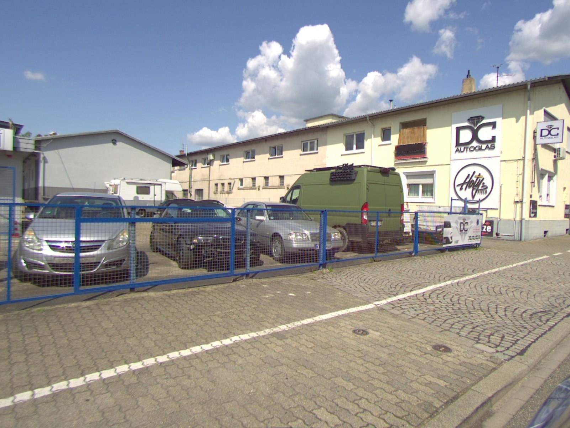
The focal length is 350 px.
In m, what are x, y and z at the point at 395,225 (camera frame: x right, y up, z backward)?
(3.47, -0.35, -11.06)

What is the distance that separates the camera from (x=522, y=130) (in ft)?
55.5

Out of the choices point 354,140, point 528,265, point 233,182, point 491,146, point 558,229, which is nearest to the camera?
point 528,265

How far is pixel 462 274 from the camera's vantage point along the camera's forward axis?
7.72 metres

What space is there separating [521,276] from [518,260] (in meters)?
2.99

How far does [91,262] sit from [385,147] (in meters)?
20.1

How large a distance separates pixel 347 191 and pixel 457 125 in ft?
39.6

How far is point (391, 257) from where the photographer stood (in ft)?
32.3

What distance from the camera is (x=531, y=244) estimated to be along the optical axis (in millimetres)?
14963

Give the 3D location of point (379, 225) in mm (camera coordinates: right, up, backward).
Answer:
(2390, -293, -8986)

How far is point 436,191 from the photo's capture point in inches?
796

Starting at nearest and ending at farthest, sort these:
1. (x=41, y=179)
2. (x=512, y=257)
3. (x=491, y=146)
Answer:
1. (x=512, y=257)
2. (x=491, y=146)
3. (x=41, y=179)

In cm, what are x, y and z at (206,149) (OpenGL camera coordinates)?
(-890, 695, -3987)

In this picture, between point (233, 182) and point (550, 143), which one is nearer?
point (550, 143)

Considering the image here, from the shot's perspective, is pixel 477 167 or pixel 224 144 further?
pixel 224 144

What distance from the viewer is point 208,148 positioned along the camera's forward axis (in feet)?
129

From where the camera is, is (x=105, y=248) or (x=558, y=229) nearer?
(x=105, y=248)

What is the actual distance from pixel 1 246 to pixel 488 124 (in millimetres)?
20062

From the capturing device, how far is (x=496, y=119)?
17689 mm

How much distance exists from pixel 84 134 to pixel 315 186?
85.8ft

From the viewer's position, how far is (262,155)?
107ft

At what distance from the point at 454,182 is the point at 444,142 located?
2.27 m

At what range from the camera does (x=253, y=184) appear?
112 feet
